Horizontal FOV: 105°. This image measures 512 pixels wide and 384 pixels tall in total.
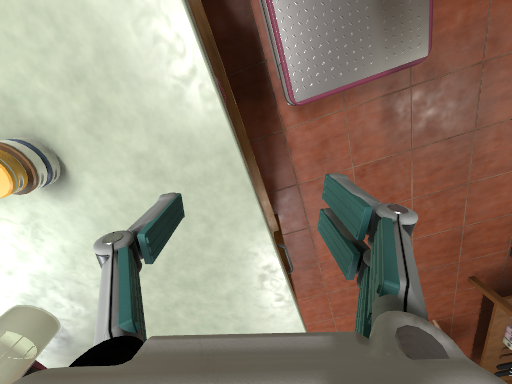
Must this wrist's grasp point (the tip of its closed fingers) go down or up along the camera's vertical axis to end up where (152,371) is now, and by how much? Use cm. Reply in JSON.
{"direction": "down", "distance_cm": 1.6}

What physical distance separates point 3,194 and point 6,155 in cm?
5.0

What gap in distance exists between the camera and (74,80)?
25.8cm

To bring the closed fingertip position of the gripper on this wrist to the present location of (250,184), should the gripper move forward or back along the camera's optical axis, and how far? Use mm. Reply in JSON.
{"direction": "forward", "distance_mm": 191}

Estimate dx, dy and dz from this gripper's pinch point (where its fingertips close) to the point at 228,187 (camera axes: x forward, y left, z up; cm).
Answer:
(19.3, 4.3, 2.0)

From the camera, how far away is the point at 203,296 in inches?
16.76

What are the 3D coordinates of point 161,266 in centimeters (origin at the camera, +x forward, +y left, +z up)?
(39.0, 18.6, -14.7)

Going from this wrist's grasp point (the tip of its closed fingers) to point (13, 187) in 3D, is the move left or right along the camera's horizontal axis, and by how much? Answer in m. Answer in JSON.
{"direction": "left", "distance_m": 0.306}

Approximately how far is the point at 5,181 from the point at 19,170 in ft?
0.060

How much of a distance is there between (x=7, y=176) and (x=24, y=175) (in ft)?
0.058

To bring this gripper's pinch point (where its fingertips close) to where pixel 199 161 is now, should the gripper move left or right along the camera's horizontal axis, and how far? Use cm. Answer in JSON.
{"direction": "left", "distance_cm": 8.5}

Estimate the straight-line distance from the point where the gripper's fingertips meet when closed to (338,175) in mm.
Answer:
58

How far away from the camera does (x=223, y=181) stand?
0.318 metres

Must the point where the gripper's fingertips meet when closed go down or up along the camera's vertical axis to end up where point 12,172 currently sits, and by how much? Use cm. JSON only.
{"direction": "up", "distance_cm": 3.7}

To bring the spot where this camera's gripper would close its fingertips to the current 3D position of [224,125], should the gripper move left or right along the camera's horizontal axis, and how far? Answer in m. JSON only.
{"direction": "left", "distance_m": 0.043}

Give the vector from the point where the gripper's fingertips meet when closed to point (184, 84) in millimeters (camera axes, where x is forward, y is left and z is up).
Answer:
(132, 92, 154)

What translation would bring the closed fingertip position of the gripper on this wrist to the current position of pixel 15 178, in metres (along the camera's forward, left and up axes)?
(0.121, 0.303, 0.029)

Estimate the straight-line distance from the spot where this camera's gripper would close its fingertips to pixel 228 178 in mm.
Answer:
194

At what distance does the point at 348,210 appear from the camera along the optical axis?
0.100m

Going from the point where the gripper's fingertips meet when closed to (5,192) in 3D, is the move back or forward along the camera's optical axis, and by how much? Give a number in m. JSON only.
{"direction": "forward", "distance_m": 0.121}
